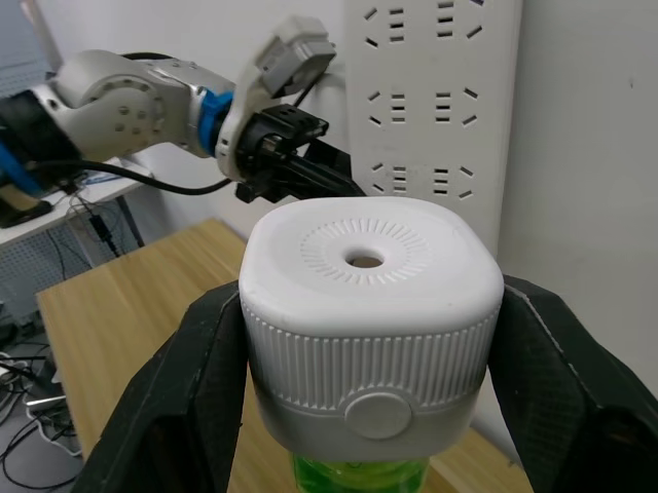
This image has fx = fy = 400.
Question: Taking the green liquid bottle near x=355, y=478 as the reference, how far behind it is the spot at x=534, y=103 in depth in meters? Leave out the unit.
Answer: 0.124

Question: Camera distance of the spot at x=56, y=289 in meters? Leave out the unit.
Answer: 0.594

Question: Which object, the spot at x=257, y=58 or the spot at x=421, y=219, has more distance to the camera?
Answer: spot at x=257, y=58

Question: Based on this photo, what's the distance between the green liquid bottle near x=355, y=478 and the spot at x=56, y=289 in meters? Leave out the unit.
Answer: 0.653

Question: Does the spot at x=452, y=70 lie farther from the camera than the spot at x=304, y=433? True or false?
Answer: true

Question: Using depth, how far is the spot at x=421, y=219 from the spot at x=257, y=58 in meters? Leave out the unit.
Answer: 0.193

Question: Depth of the spot at x=295, y=188 from the viewer in meters? Leave out the unit.
Answer: 0.271

